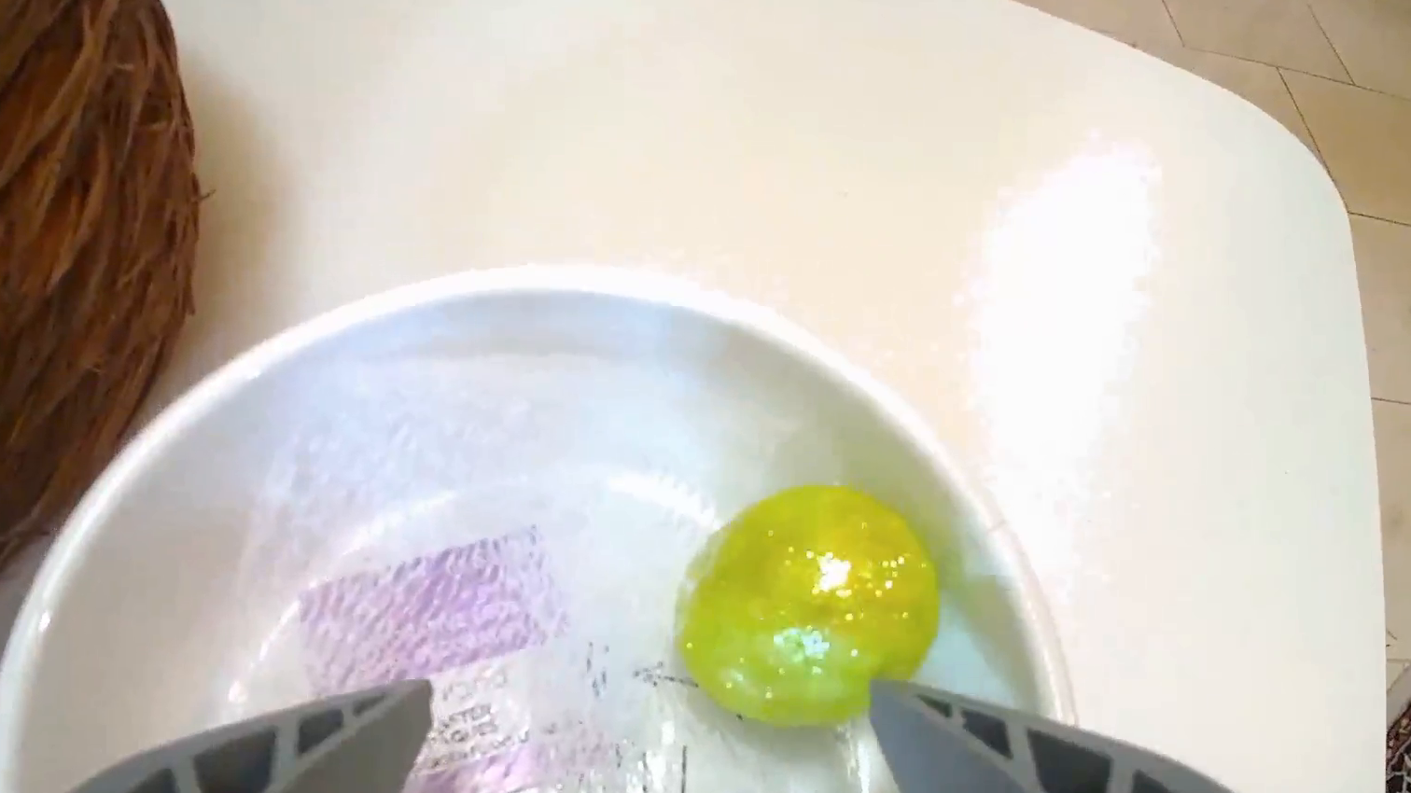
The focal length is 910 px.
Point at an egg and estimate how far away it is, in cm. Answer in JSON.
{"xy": [811, 619], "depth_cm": 12.5}
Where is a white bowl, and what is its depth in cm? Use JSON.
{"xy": [93, 565], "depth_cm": 11.9}
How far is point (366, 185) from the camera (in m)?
0.227
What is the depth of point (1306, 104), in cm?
157.6
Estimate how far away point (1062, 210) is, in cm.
23.7
